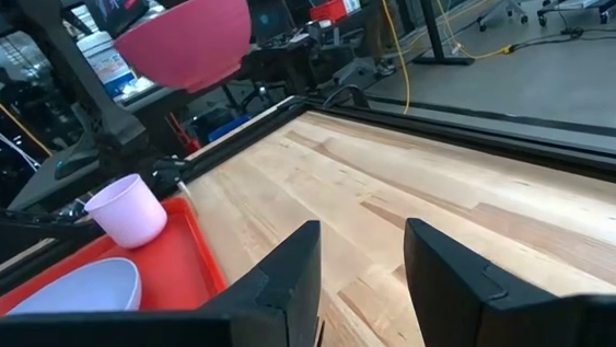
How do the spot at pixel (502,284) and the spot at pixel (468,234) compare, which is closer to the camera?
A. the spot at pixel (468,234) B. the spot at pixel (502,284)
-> B
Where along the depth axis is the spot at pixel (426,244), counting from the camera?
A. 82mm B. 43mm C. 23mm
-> A
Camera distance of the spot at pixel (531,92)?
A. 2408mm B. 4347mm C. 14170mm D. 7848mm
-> A
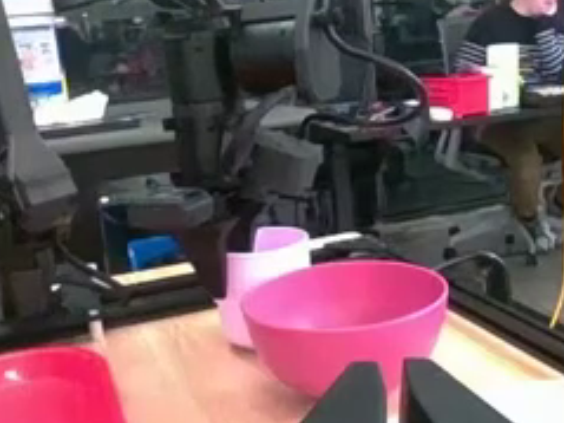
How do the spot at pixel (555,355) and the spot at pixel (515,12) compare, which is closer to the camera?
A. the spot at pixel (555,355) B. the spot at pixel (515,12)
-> A
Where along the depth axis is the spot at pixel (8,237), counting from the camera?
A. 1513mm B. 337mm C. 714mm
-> C
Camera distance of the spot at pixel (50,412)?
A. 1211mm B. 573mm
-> B
